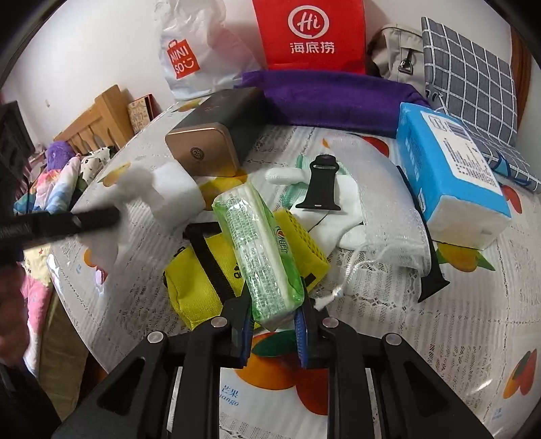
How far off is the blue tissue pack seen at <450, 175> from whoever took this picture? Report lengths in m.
~0.107 m.

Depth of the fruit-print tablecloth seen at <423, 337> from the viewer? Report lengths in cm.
~10.3 cm.

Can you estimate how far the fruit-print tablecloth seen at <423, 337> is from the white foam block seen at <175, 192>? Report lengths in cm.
~22.9 cm.

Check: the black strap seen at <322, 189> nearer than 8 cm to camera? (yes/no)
No.

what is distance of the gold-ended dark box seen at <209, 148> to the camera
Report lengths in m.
~0.193 m.

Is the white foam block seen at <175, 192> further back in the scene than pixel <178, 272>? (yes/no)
Yes.

